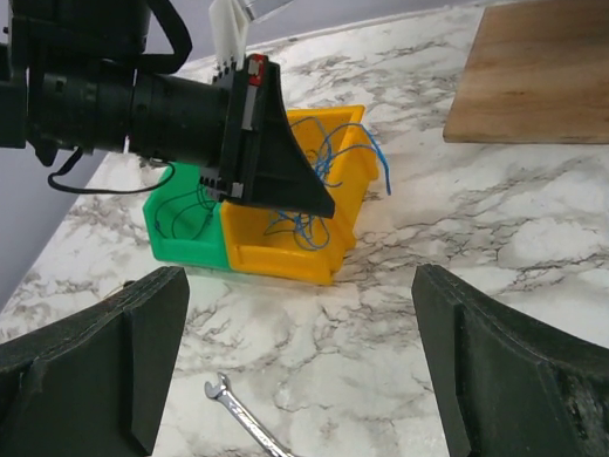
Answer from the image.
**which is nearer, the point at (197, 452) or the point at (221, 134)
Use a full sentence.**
Measured from the camera, the closer of the point at (197, 452) and the point at (221, 134) is the point at (221, 134).

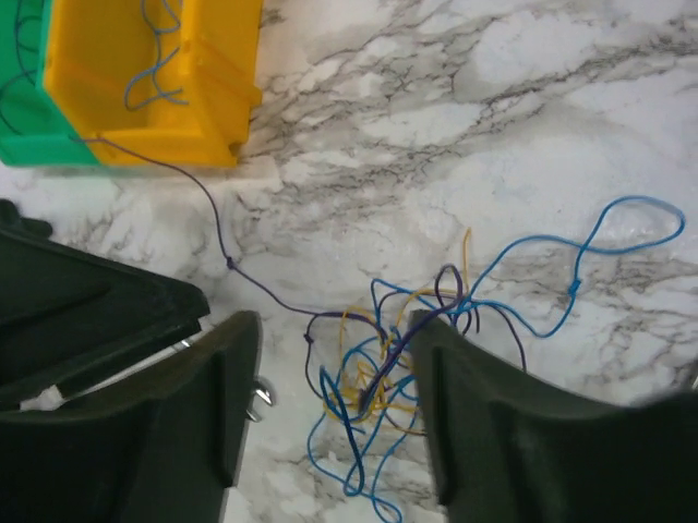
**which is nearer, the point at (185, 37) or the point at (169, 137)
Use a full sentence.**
Measured from the camera, the closer of the point at (185, 37) and the point at (169, 137) is the point at (185, 37).

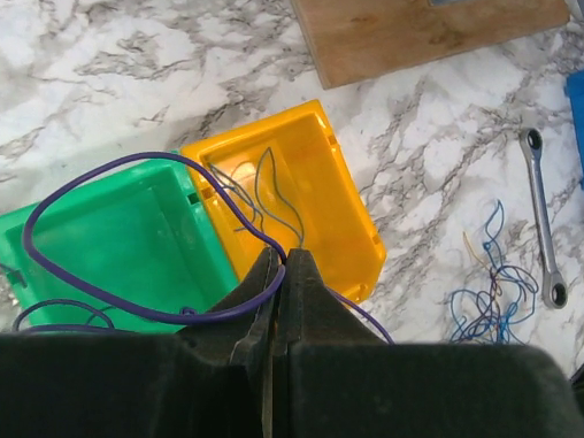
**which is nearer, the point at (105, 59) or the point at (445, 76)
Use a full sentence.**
Measured from the camera, the closer of the point at (105, 59) and the point at (445, 76) is the point at (105, 59).

